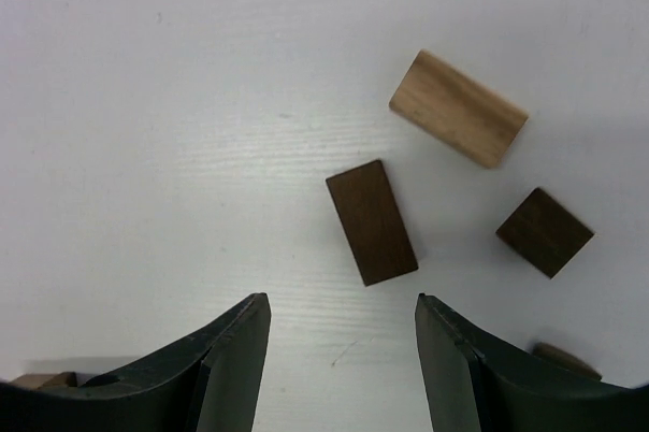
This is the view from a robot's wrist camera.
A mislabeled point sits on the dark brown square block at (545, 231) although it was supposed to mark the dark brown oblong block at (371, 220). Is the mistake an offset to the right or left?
right
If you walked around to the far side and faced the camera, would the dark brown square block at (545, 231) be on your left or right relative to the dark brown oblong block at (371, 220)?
left
